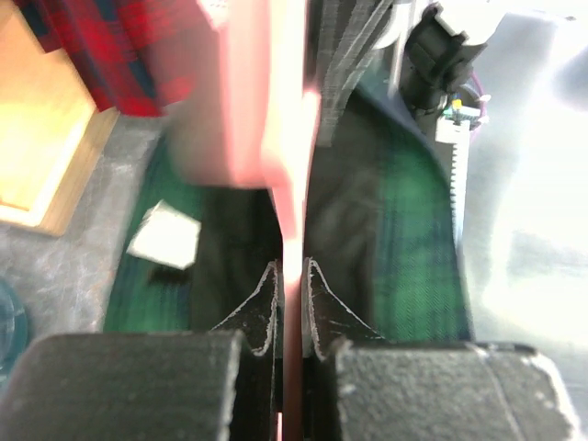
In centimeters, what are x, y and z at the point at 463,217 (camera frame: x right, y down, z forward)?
(23.7, -0.7, 51.7)

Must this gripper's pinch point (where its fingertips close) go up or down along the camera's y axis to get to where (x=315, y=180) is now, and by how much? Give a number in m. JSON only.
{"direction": "up", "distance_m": 0.044}

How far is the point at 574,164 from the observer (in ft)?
1.822

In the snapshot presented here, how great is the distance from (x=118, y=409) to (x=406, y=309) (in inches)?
6.38

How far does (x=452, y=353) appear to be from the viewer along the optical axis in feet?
0.109

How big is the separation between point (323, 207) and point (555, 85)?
612 millimetres

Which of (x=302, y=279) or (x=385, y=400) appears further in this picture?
(x=302, y=279)

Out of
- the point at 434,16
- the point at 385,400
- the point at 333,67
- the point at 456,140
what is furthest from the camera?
the point at 456,140

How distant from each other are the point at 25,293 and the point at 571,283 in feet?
2.382

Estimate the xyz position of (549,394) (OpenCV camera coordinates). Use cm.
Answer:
(2.2, 1.5, 3.1)

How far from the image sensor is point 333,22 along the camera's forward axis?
14.6 cm

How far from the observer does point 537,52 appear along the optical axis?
621 millimetres

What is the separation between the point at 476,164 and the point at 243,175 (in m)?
0.532

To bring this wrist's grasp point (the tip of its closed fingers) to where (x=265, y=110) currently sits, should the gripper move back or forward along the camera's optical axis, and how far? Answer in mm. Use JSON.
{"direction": "back", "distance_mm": 59}

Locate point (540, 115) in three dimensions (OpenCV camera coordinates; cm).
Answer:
(39.5, -17.4, 58.1)

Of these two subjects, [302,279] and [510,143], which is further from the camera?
[510,143]

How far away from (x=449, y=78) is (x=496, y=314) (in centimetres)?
31.5

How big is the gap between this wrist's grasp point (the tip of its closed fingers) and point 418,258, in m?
0.073

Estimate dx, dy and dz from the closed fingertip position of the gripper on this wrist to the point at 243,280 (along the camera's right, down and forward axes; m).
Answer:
(-0.036, 0.021, 0.096)

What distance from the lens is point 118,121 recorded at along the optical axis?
52.9 centimetres

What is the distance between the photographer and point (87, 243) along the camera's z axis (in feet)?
1.551

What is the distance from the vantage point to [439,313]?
0.172 metres

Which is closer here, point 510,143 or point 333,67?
point 333,67

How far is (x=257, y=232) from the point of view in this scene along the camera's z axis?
259mm

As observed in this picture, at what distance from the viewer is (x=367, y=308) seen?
18.0 centimetres

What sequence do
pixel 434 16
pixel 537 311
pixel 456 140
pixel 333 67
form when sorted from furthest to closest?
pixel 456 140 → pixel 537 311 → pixel 434 16 → pixel 333 67

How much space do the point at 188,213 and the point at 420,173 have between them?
152 mm
